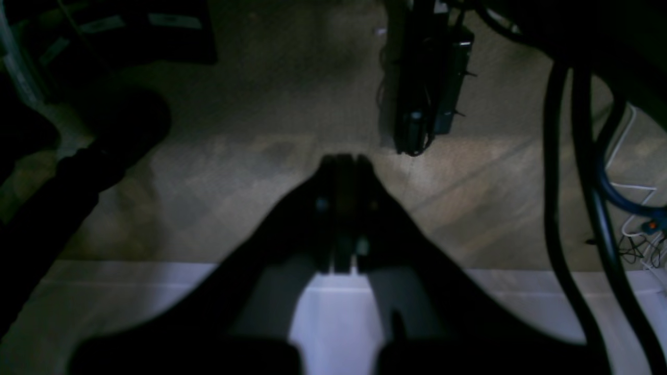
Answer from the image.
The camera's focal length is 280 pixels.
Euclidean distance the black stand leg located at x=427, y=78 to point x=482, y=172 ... 36.0 cm
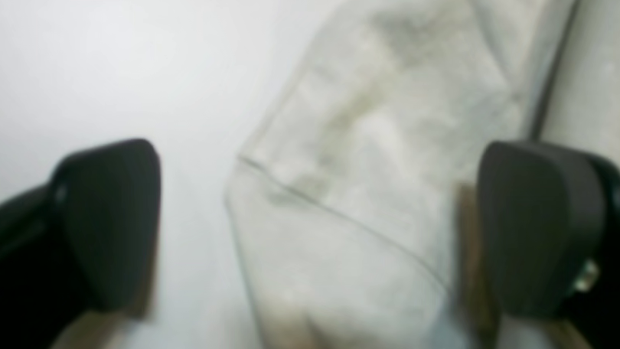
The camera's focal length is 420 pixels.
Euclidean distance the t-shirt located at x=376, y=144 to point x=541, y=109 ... 5.8 cm
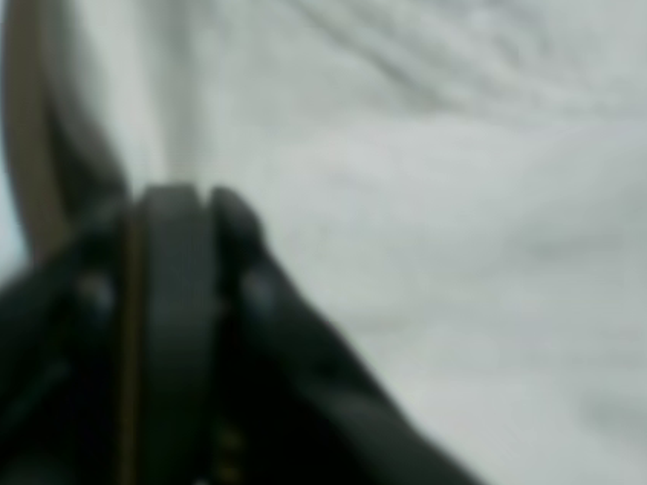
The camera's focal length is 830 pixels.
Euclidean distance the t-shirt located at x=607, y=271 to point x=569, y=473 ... 3.8 cm
